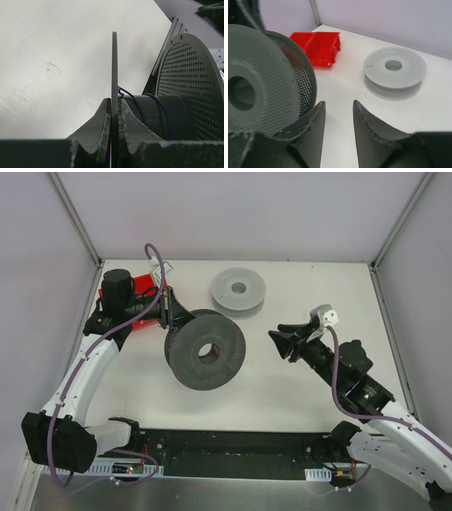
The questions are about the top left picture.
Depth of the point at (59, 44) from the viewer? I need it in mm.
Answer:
469
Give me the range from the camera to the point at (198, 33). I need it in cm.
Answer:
88.7
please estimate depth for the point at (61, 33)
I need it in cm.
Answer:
48.1
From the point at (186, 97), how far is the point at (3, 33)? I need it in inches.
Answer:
14.3
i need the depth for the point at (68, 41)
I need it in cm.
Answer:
48.8
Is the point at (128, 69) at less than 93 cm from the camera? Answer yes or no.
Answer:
Yes
